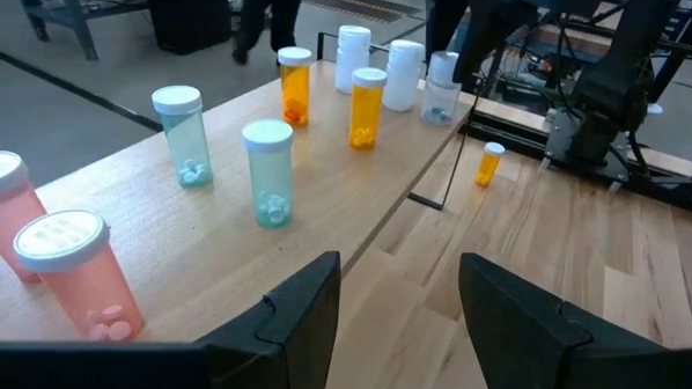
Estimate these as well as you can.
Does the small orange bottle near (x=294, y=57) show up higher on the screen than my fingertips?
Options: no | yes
yes
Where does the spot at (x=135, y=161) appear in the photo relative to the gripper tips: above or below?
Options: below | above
above
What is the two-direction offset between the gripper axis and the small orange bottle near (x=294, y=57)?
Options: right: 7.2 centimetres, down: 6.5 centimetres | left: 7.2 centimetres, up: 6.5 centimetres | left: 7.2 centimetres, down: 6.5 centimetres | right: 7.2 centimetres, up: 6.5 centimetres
left: 7.2 centimetres, up: 6.5 centimetres
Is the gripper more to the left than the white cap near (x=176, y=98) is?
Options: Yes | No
No
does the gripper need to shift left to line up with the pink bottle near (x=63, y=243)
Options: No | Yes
Yes
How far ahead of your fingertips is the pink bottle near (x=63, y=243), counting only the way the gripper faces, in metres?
0.017 metres
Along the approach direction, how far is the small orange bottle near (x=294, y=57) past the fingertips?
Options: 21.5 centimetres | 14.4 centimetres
21.5 centimetres
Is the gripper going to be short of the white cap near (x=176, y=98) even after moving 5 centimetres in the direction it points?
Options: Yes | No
Yes
